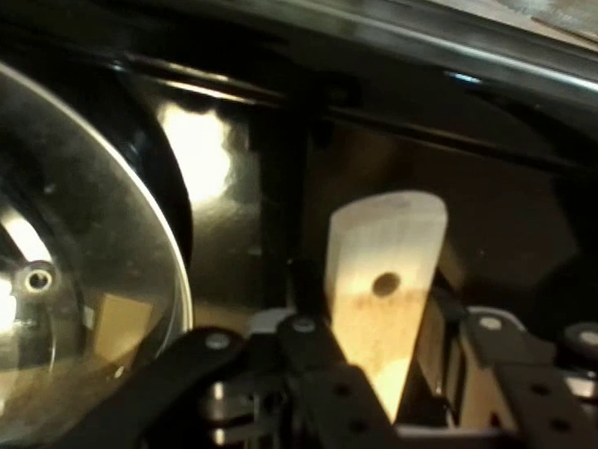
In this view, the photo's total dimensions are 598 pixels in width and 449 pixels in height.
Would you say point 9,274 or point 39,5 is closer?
point 39,5

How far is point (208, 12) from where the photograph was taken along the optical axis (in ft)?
0.620

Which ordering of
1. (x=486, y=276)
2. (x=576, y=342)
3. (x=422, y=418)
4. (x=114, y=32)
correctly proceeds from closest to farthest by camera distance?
1. (x=576, y=342)
2. (x=114, y=32)
3. (x=486, y=276)
4. (x=422, y=418)

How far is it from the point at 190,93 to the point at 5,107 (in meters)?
0.060

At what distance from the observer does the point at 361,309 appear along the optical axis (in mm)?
157

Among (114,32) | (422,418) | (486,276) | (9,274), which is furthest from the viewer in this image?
(422,418)

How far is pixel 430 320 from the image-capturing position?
0.154 metres

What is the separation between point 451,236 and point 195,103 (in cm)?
11.8

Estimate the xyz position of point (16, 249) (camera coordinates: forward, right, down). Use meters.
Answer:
(0.209, -0.102, 0.009)

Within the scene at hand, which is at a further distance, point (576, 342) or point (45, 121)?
point (45, 121)

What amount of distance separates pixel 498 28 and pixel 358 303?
0.207 meters

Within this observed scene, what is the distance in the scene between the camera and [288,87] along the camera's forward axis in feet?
0.670

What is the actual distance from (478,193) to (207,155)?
0.108 metres

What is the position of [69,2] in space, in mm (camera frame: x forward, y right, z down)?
(183, -71, -69)

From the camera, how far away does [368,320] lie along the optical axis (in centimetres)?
15.9

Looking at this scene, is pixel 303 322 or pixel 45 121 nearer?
pixel 303 322

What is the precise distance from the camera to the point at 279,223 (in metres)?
0.236

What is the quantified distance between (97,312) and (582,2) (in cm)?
26.2

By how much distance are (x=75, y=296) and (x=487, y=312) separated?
15.7cm

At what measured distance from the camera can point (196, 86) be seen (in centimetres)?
20.2

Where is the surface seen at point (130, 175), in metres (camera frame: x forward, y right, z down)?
(0.179, -0.051, -0.015)

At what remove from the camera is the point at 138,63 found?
0.195m

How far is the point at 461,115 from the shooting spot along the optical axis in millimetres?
220
